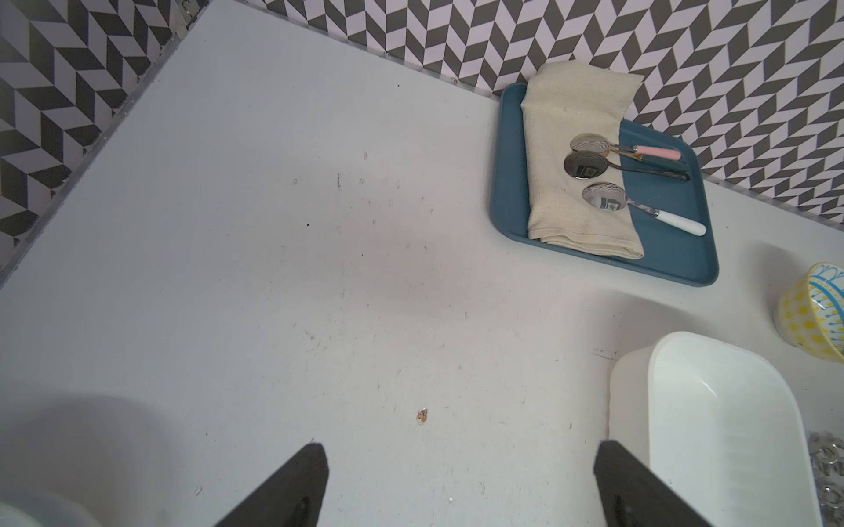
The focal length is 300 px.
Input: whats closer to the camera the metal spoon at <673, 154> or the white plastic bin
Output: the white plastic bin
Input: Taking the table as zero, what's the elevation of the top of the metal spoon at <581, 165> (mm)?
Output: approximately 27 millimetres
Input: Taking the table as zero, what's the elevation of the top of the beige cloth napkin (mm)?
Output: approximately 67 millimetres
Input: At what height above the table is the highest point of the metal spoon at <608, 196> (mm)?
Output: approximately 23 millimetres
